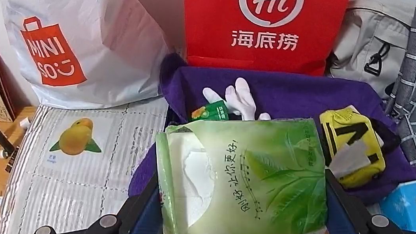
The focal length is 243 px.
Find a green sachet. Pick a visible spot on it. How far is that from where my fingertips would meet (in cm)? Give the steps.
Where the fingertips would meet: pixel (243, 172), depth: about 13.1 cm
Green sachet: pixel (214, 112), depth: about 31.7 cm
Ahead = object depth - fingertip depth = 31.7 - 13.1 = 18.6 cm
Right of the fingertips: about -3.8 cm
Down from the fingertips: about -3.1 cm
Straight-line distance = sqrt(ahead^2 + right^2 + down^2) = sqrt(18.6^2 + (-3.8)^2 + (-3.1)^2) = 19.2 cm
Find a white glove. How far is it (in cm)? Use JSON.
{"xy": [244, 98], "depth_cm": 33.1}
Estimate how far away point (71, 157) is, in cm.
26.9
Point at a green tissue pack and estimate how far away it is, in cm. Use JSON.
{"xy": [248, 171], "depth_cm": 9.8}
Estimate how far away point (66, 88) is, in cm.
26.0
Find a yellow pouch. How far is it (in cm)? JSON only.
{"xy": [354, 151], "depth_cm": 26.3}
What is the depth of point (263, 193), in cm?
9.6
